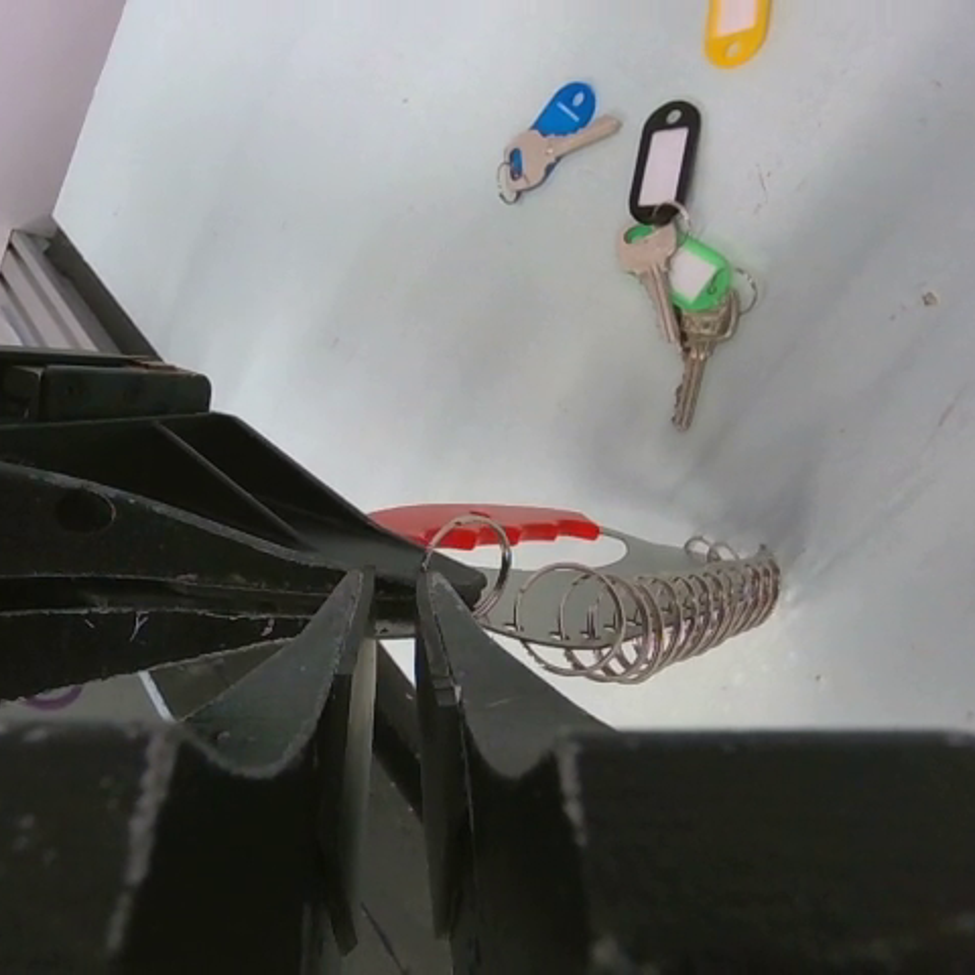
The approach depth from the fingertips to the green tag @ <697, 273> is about 16.4 cm.
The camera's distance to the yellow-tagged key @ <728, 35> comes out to 28.6 cm.
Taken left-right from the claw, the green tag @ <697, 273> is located 11.0 cm right.
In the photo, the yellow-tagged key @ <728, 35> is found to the right of the gripper.
